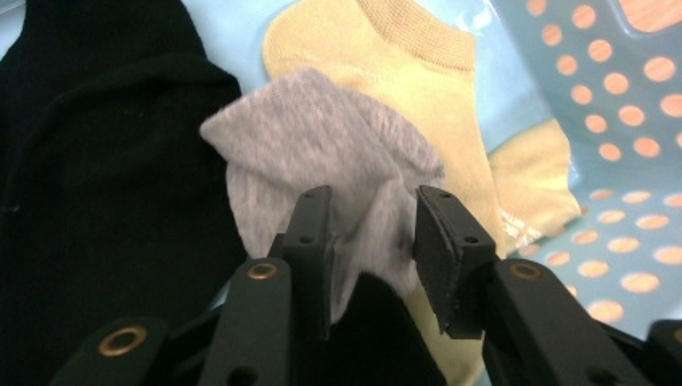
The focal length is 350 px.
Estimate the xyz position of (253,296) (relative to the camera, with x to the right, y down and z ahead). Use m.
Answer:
(-0.016, 0.018, 0.062)

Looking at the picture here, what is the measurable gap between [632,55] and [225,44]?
15.9 cm

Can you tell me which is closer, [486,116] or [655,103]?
[655,103]

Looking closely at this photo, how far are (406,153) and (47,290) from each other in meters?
0.130

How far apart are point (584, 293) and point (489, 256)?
6.7 centimetres

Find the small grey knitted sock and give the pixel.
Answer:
(322, 161)

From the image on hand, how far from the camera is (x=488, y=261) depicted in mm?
73

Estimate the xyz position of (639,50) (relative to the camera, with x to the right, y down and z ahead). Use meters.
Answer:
(0.110, -0.053, 0.128)

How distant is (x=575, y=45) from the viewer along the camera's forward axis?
0.481ft

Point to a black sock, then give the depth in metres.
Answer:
[103, 185], 0.121 metres

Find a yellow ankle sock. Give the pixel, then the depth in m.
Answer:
(419, 79), 0.157 m

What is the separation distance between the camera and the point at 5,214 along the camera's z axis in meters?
0.111

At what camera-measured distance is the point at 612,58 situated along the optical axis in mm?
137

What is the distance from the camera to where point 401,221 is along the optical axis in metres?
0.100

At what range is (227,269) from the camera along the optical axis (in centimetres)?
13.9

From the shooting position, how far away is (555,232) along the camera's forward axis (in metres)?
0.151

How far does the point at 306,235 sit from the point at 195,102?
0.077m

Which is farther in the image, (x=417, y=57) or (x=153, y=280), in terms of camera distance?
(x=417, y=57)

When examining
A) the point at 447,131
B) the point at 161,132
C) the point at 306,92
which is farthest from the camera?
the point at 447,131

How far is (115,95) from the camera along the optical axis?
117 mm
